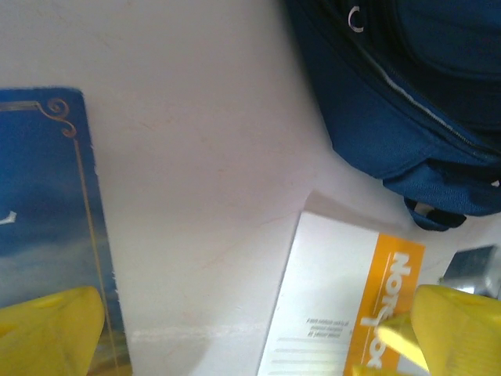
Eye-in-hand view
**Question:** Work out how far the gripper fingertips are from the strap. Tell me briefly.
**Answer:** Something like 22.8 centimetres.

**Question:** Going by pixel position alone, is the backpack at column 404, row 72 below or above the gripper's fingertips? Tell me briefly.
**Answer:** The backpack at column 404, row 72 appears above the gripper's fingertips in the frame.

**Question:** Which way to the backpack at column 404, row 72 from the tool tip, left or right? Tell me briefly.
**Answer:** Right, no doubt.

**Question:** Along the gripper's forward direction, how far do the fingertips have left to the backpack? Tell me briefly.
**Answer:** Around 12.2 centimetres to go.

